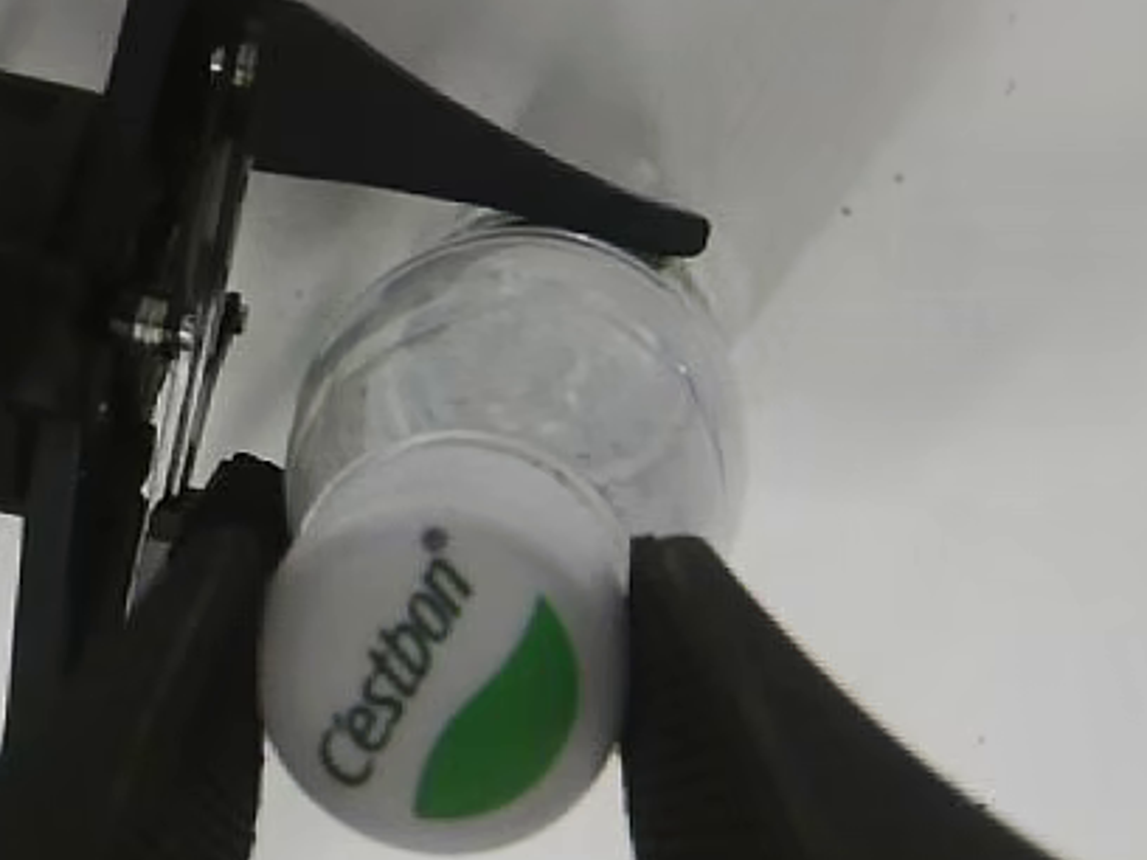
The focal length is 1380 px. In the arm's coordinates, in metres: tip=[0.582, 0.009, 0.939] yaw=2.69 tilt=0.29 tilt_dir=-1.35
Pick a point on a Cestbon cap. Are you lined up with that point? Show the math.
Cestbon cap: pixel (439, 678)
Where the gripper would land: (448, 641)
Gap right in the picture ≈ 0.001 m
Gap up in the picture ≈ 0.002 m
Picture right, in the arm's axes = (cos(yaw), sin(yaw)) = (cos(2.69), sin(2.69)) = (-0.900, 0.436)
Picture up, in the arm's axes = (-sin(yaw), cos(yaw)) = (-0.436, -0.900)
Move = gap right * picture right + gap up * picture up = 0.001 * (-0.900, 0.436) + 0.002 * (-0.436, -0.900) = (-0.002, -0.001) m
Target = tip + move = (0.582, 0.009) + (-0.002, -0.001) = (0.580, 0.008) m
Length of the move = sqrt((-0.002)^2 + (-0.001)^2) = 0.002 m
Lined up (within 0.02 m)? 0.002 < 0.02, so yes
